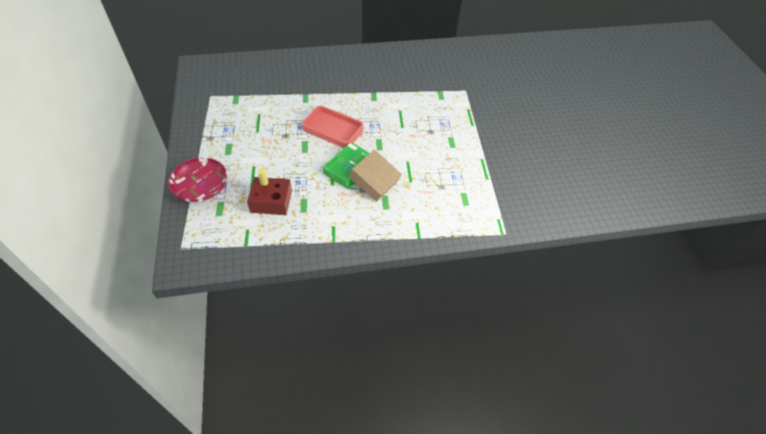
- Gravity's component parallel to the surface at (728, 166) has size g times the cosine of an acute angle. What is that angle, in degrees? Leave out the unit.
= 90
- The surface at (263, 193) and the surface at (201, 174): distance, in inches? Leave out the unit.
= 6
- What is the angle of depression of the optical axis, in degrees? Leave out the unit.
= 53
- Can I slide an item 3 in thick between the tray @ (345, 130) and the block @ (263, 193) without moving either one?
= Yes.
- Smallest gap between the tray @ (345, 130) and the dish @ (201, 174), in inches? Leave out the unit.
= 7
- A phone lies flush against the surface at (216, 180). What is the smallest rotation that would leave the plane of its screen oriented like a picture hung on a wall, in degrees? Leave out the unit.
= 90
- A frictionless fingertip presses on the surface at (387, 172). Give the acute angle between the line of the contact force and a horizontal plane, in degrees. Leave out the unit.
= 71
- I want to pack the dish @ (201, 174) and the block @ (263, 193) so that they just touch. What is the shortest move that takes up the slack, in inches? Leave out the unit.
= 2
